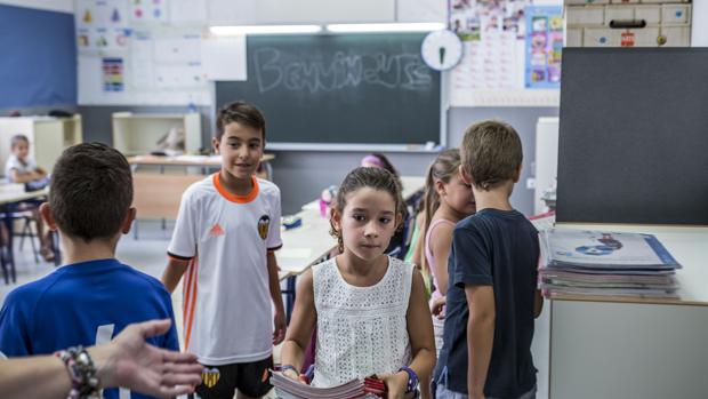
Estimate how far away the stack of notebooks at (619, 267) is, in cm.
164.7
